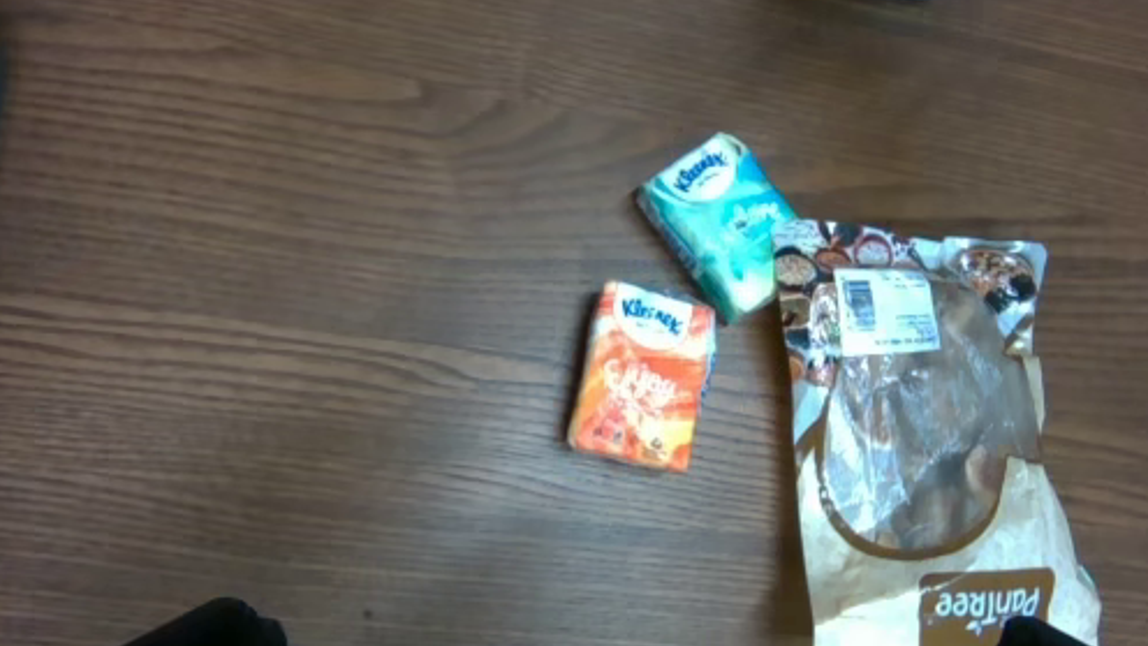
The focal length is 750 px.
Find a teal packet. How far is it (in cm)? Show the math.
Pixel: (711, 204)
Edges: (680, 160), (774, 286)
Size in the image = sqrt((774 - 680)^2 + (286 - 160)^2) = 157 px
Real size: about 7.1 cm
Depth = focal length * real size / size in the image = 750 * 7.1 / 157 = 33.9 cm
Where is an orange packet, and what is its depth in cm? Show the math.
Pixel: (651, 348)
Edges: (625, 459), (663, 297)
Size in the image = sqrt((663 - 625)^2 + (459 - 297)^2) = 166 px
Real size: about 7.1 cm
Depth = focal length * real size / size in the image = 750 * 7.1 / 166 = 32.1 cm
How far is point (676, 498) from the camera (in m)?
0.34
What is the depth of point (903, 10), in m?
0.41
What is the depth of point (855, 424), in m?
0.34
